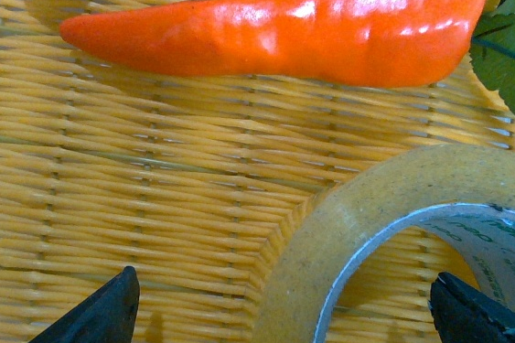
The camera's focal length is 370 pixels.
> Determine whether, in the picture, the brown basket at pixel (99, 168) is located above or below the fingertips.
above
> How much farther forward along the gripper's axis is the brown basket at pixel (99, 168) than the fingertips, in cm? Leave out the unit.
4.6
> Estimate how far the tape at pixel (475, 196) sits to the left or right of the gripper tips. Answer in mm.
right 47
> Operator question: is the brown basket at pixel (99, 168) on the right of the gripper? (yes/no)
no
